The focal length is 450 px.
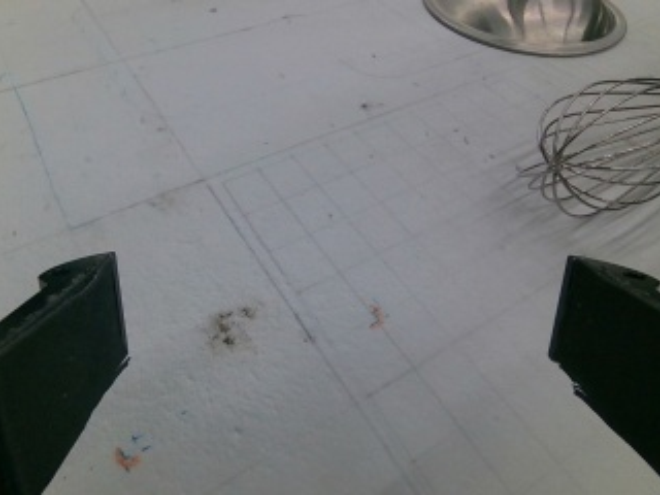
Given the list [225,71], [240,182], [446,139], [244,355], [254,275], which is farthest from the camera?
[225,71]

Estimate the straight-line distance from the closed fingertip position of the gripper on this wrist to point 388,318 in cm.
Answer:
6.8

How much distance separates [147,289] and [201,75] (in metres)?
0.16

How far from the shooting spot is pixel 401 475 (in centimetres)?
14.1

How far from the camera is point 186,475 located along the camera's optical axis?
0.437ft

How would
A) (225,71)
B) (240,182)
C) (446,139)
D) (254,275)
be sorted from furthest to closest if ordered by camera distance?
(225,71) → (446,139) → (240,182) → (254,275)

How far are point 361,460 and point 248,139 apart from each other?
16.5 cm

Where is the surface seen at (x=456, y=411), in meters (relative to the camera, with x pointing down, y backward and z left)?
(0.056, -0.155, -0.043)

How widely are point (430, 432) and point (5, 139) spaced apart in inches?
9.58

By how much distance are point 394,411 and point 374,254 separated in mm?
67

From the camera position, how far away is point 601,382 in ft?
0.28

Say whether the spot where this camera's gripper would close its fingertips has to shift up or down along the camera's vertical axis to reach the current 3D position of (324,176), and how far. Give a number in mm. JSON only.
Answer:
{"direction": "up", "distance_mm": 43}

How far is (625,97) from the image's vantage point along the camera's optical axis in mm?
291

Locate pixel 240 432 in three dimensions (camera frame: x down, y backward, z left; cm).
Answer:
(6.0, -14.3, 2.9)

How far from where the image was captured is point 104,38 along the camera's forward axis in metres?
0.29

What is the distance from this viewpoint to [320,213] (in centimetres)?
20.6

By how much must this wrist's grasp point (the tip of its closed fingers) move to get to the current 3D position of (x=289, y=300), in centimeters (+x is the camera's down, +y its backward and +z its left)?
(1.3, -6.2, 1.6)

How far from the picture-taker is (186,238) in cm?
19.0

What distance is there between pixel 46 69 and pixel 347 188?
0.20m

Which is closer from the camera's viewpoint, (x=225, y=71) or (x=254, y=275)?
(x=254, y=275)

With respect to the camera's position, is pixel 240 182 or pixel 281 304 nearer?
pixel 281 304

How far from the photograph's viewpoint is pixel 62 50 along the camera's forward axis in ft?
0.90

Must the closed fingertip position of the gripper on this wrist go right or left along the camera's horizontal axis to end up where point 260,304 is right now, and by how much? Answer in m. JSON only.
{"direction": "left", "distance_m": 0.027}

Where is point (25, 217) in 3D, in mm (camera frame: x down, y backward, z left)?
(-13, -188, 136)

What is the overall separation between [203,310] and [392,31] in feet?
0.83

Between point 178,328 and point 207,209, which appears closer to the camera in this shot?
point 178,328

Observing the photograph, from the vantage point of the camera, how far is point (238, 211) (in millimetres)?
203
